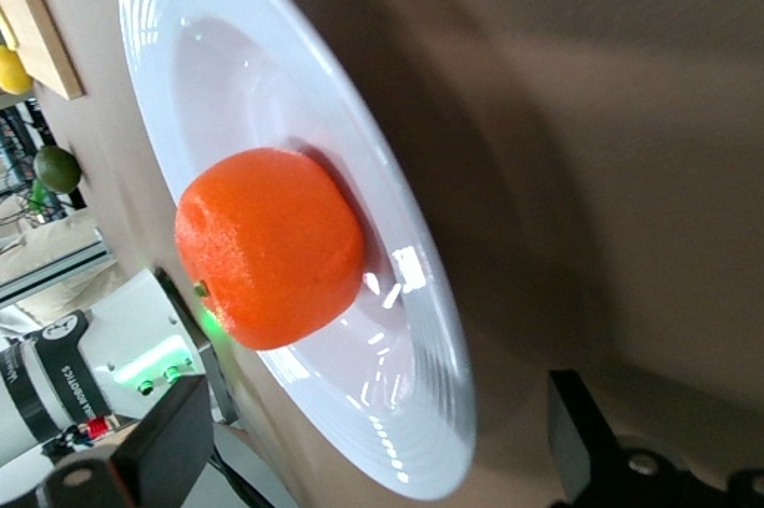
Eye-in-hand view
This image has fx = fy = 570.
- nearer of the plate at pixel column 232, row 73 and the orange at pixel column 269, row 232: the orange
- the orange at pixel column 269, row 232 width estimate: 5.8 centimetres
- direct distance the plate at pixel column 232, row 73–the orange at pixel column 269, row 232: 7.3 centimetres
